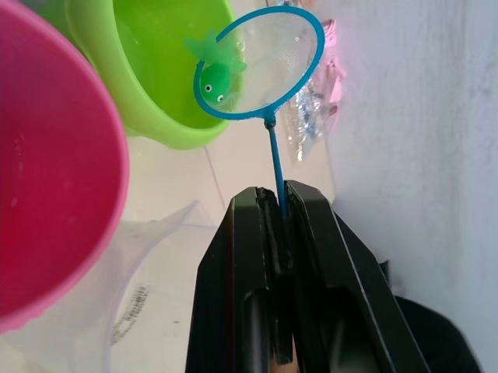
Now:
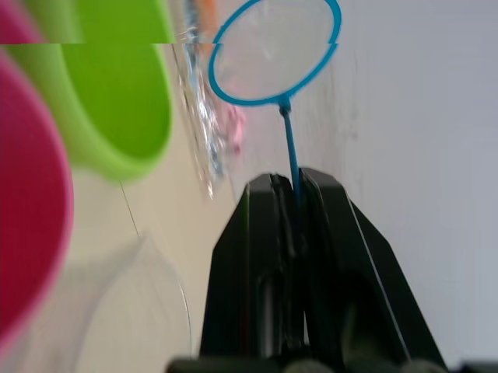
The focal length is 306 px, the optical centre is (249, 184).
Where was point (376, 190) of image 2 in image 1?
out of view
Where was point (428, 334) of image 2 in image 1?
on the gripper
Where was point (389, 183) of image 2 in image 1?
out of view
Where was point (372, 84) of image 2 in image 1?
out of view
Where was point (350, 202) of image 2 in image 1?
on the gripper
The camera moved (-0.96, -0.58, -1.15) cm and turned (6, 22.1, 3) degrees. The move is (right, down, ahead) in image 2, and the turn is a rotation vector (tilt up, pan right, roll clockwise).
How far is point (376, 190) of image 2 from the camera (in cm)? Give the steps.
In image 1: out of view, so can't triangulate
Depth ≈ 64.3 cm
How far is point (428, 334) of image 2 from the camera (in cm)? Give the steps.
In image 1: it moves with the camera, so can't triangulate
Depth ≈ 6.1 cm
